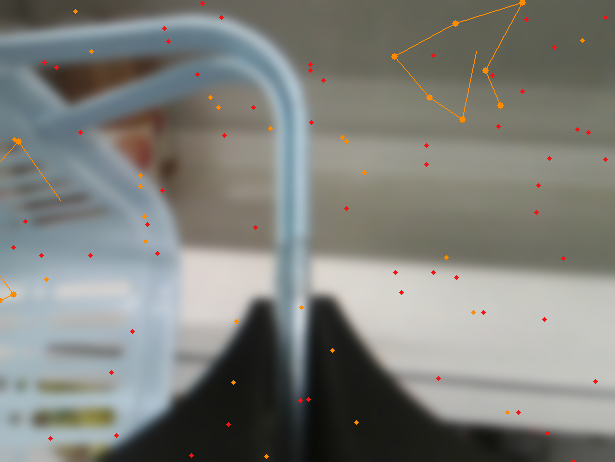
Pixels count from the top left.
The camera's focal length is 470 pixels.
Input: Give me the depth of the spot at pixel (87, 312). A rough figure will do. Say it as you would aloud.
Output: twenty-six centimetres
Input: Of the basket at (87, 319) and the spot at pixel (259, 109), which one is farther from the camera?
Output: the spot at pixel (259, 109)
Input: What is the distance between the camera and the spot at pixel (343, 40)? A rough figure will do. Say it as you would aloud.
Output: fifty-four centimetres
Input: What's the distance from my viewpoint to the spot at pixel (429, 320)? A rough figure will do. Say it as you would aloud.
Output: thirty-eight centimetres
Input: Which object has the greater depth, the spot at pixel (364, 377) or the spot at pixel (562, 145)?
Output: the spot at pixel (562, 145)
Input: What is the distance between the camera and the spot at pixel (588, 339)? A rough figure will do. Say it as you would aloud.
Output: thirty-seven centimetres
